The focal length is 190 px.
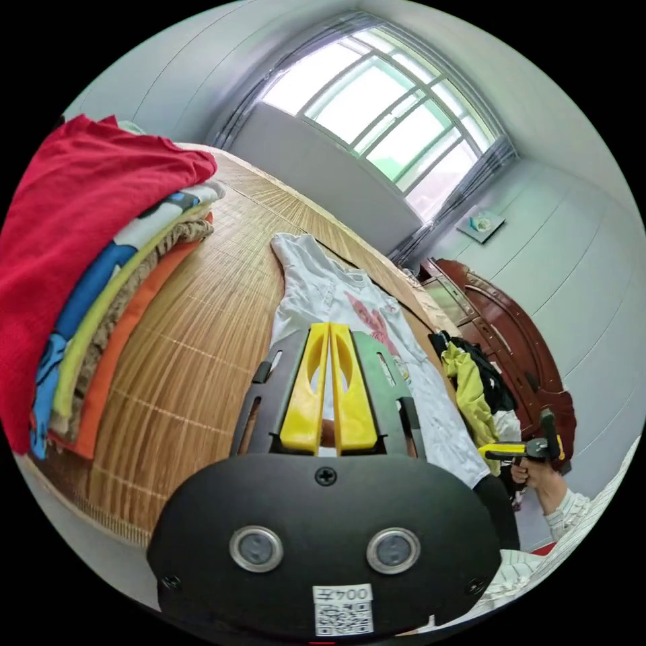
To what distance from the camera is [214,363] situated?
0.667 ft

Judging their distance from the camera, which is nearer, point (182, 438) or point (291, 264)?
point (182, 438)

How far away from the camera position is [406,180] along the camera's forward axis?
2.061 m

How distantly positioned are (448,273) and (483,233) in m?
0.804

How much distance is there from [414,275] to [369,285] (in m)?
2.131

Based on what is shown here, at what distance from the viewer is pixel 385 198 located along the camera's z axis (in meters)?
2.167

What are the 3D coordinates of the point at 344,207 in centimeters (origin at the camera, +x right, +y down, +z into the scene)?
(26.3, -162.0, 223.4)

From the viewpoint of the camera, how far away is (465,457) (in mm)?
413

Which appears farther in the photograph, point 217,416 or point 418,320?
point 418,320

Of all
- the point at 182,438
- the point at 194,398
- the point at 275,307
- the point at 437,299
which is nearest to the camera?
the point at 182,438

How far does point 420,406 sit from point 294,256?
51.8cm

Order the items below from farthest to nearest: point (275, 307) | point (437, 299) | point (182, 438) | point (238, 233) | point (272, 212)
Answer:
point (437, 299) > point (272, 212) > point (238, 233) > point (275, 307) > point (182, 438)

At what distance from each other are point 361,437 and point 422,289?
226.2cm

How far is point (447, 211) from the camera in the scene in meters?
2.160

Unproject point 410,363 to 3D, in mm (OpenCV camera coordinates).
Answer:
(279, 113, 576)

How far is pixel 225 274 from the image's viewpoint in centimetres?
31.0

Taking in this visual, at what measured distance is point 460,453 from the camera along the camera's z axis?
41.3 cm

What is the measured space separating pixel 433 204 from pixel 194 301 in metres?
3.360

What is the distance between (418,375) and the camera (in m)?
0.568

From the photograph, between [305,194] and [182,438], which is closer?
[182,438]

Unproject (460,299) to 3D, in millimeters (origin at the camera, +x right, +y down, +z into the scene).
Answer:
(1432, -312, 1684)

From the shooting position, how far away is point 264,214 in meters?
0.602

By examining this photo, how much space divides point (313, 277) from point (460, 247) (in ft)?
8.840
